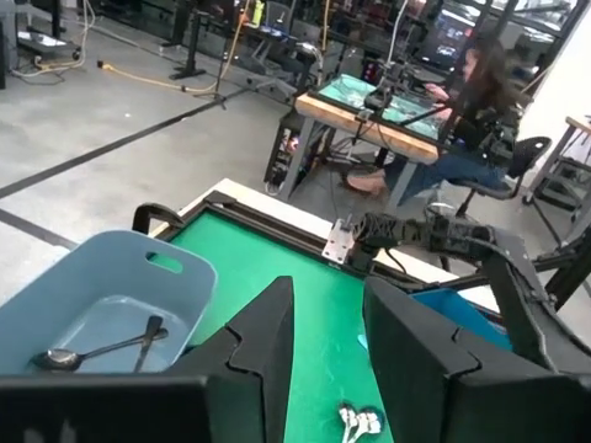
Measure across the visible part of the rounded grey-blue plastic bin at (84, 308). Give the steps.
Actual size ≈ 24.3 cm
Edge pixels: (4, 304), (209, 299)
Size in pixels = √((209 − 4)² + (304 − 299)²) = 205 px
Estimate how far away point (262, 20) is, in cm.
416.3
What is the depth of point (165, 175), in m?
2.587
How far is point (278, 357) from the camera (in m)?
0.074
